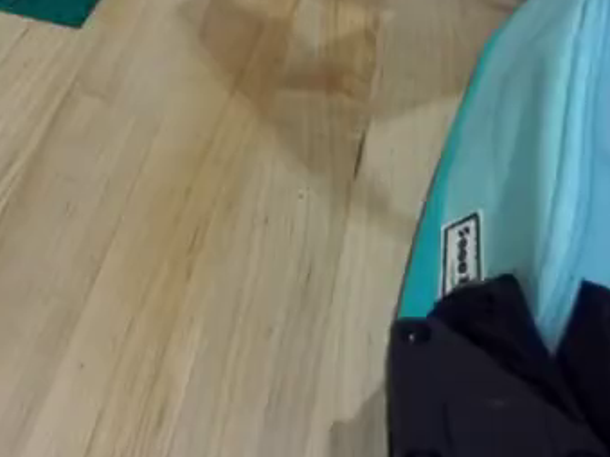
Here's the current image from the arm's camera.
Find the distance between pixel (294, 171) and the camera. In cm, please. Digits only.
29.6
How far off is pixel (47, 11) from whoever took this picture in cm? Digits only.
34.5
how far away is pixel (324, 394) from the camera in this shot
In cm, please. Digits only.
23.9
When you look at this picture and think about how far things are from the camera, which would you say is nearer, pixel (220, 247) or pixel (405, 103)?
pixel (220, 247)
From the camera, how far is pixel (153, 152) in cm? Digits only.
29.9
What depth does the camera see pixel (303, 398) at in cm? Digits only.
23.8
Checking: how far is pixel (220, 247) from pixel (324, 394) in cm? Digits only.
7.5
